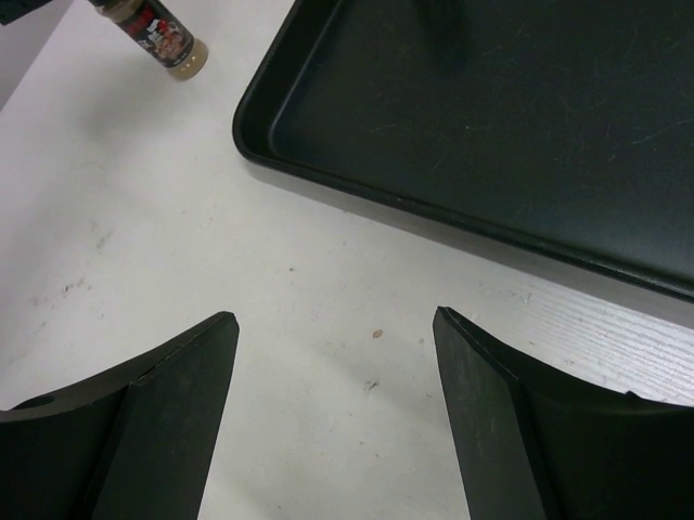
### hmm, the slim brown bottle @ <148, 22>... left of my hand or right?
left

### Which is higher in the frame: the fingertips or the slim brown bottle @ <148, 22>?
the slim brown bottle @ <148, 22>

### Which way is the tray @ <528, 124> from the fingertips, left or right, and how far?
4.1 in to the right

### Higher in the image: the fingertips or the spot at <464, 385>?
the fingertips

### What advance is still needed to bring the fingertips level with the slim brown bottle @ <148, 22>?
approximately 10.4 in

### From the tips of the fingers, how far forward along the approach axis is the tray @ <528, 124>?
approximately 5.0 in

